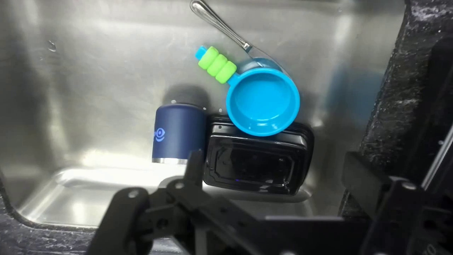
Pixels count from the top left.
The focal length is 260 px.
Operator: Estimate the blue cup's real width, not how big it looks in the image. Tell me briefly.
Robot: About 8.7 centimeters.
Operator: Which one is farther, camera-wise: the light-blue pot or the knife? Tell me briefly.
Robot: The light-blue pot.
